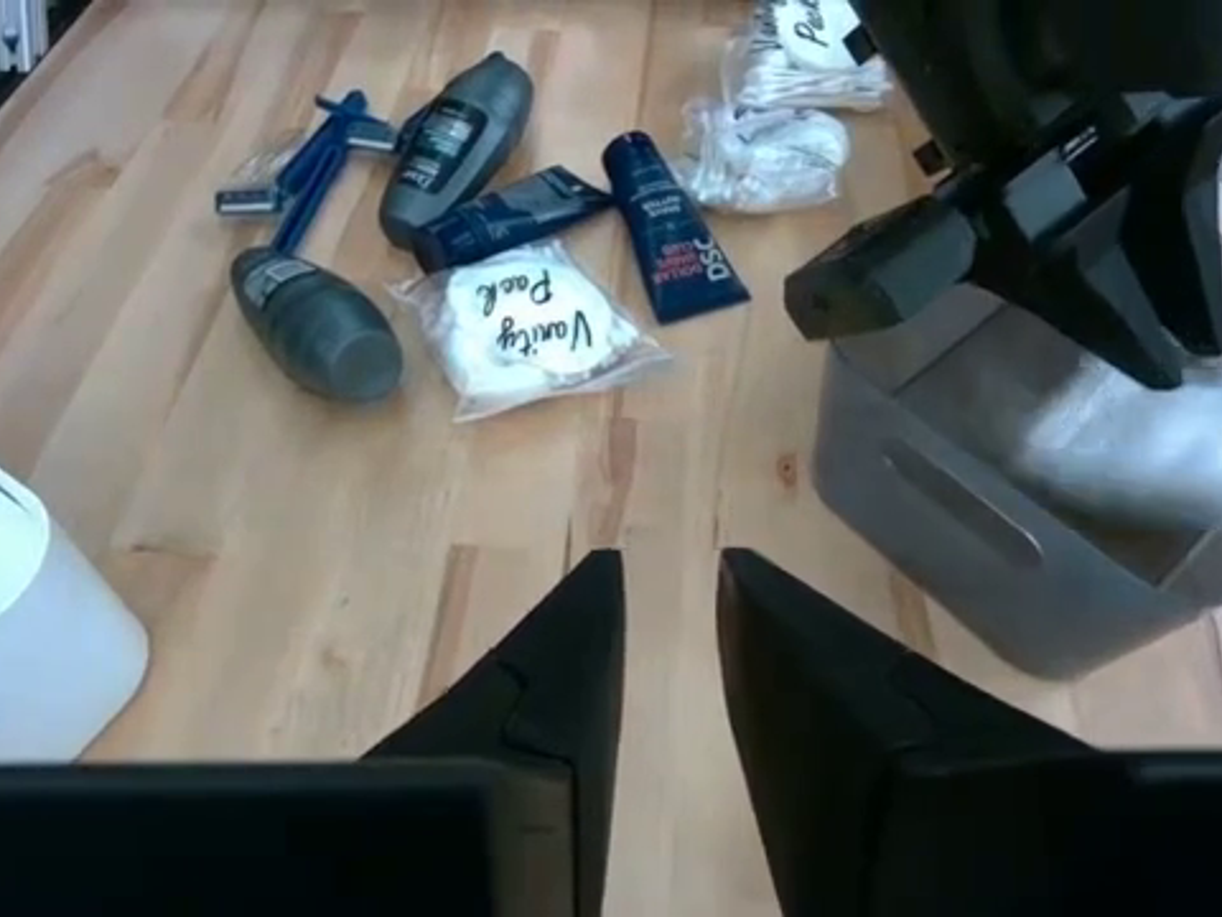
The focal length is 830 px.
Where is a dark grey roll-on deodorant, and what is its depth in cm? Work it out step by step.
Position in the image: (314, 317)
Opposite edges: (276, 363), (354, 286)
Span in the image = √((354 - 276)² + (363 - 286)²) = 110 px
Real span ≈ 4.4 cm
Distance = focal length × real span / span in the image = 830 × 4.4 / 110 = 33.2 cm
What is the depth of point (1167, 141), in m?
0.23
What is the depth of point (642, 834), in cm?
25.7
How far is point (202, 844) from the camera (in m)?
0.04
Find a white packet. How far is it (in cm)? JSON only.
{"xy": [535, 340], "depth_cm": 34.1}
